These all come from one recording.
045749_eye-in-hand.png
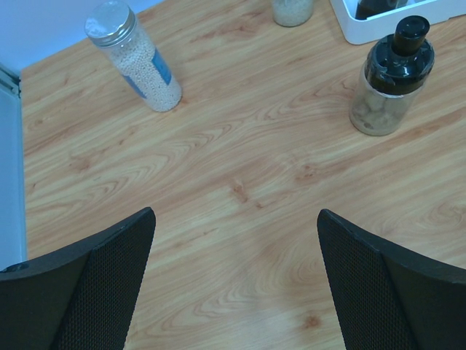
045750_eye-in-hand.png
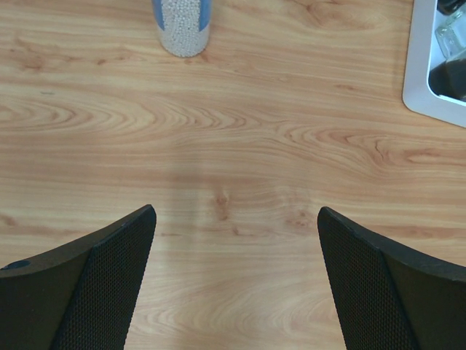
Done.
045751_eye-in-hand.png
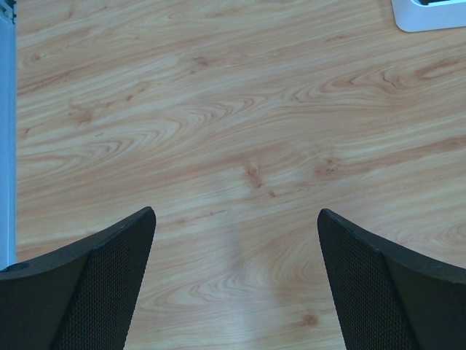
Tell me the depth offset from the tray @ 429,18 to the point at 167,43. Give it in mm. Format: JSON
{"result_mm": 73}
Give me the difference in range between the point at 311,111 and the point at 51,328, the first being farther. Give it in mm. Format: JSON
{"result_mm": 287}
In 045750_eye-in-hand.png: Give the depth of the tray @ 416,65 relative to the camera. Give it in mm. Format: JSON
{"result_mm": 352}
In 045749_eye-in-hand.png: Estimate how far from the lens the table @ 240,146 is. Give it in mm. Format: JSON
{"result_mm": 392}
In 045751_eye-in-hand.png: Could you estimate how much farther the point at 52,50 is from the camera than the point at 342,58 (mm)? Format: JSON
{"result_mm": 72}
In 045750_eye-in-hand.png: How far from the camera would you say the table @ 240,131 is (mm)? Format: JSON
{"result_mm": 326}
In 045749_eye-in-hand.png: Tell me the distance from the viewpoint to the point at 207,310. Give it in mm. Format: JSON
{"result_mm": 328}
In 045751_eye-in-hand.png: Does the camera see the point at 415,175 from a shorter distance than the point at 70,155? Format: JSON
{"result": true}
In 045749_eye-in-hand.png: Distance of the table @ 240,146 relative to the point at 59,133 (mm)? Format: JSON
{"result_mm": 319}
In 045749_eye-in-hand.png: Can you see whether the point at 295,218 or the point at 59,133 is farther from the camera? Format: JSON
{"result": "point at 59,133"}
